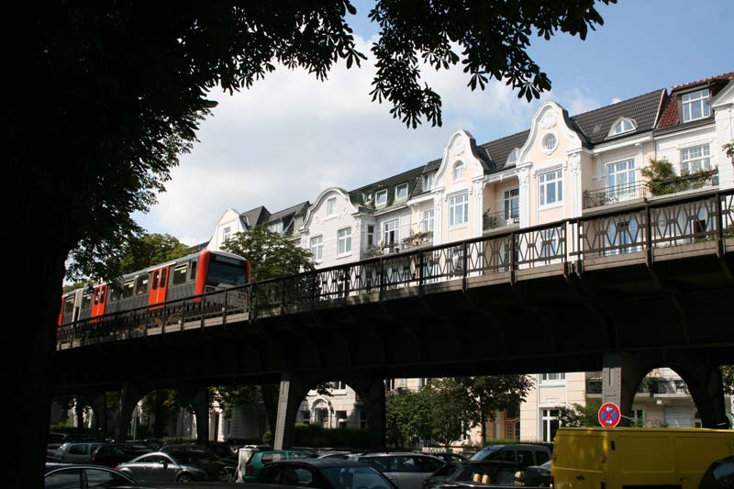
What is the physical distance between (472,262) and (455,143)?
33.3 meters

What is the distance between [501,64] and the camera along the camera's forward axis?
994 centimetres

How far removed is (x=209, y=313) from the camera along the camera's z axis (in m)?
30.3

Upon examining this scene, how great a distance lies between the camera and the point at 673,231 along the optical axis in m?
17.7

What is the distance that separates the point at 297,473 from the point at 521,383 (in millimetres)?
32704

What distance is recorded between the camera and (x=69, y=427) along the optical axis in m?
79.8

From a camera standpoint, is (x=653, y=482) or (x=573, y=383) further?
(x=573, y=383)

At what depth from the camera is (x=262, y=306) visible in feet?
90.9

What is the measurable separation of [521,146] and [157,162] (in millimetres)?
43121

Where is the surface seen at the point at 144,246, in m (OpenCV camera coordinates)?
(-8.49, 0.07, 29.47)

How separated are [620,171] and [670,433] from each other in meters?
33.3

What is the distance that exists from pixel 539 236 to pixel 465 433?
28342 millimetres

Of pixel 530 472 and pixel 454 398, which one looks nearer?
pixel 530 472

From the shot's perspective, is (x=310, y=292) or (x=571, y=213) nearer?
(x=310, y=292)

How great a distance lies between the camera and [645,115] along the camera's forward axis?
45125mm

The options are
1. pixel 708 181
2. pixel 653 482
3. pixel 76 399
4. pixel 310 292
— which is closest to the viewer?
pixel 653 482

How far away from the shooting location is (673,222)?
17484mm

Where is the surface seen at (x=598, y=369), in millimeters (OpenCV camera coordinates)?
(7240, 3900, 24125)

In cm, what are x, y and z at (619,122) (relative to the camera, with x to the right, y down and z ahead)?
(1489, -719, 4547)

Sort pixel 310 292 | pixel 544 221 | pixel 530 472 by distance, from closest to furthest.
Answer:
pixel 530 472, pixel 310 292, pixel 544 221

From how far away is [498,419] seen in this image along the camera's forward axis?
174ft

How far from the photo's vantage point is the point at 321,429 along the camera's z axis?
54.4m

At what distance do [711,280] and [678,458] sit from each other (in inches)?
248
